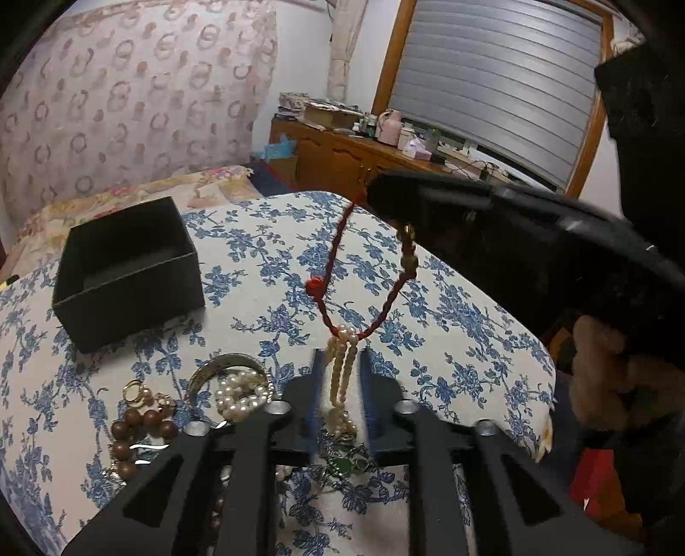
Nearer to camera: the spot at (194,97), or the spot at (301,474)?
spot at (301,474)

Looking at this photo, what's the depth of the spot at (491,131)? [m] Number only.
1.24

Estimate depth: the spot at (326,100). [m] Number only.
1.65

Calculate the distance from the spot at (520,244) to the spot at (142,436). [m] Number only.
0.21

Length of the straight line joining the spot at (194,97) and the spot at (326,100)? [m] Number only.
1.00

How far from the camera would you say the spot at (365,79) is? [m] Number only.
1.64

